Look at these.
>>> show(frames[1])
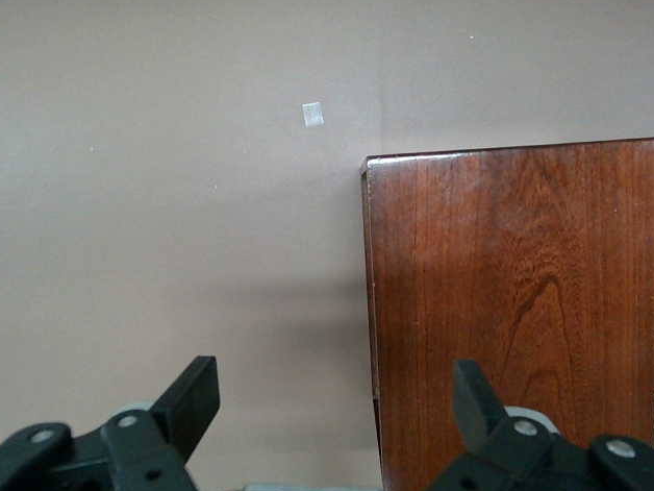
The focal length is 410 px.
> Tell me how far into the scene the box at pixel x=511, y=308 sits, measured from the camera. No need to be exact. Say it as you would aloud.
Three hundred fifty-eight millimetres.
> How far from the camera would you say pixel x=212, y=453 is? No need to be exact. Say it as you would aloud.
Six hundred fifteen millimetres.
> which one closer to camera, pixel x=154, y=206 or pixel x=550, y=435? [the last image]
Pixel x=550, y=435.
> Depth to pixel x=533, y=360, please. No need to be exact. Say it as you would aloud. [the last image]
Three hundred sixty-five millimetres.
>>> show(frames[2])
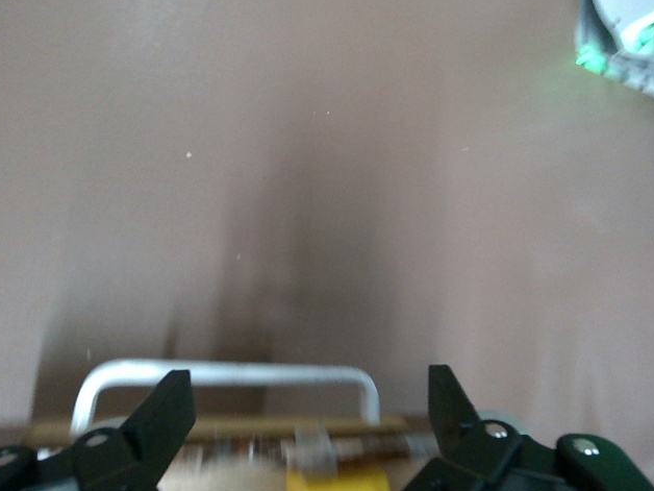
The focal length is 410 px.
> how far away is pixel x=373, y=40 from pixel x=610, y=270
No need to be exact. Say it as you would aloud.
Four hundred twenty-four millimetres.
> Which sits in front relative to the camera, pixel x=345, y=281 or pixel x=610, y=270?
Pixel x=345, y=281.
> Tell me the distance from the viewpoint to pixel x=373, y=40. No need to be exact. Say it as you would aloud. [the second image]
Four hundred fifty-five millimetres.
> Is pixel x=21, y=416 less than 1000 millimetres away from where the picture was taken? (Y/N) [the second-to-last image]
Y.
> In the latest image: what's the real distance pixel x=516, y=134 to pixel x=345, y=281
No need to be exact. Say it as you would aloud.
Two hundred ninety-eight millimetres.
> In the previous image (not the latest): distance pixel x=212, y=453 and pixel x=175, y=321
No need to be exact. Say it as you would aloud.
Two hundred sixteen millimetres.
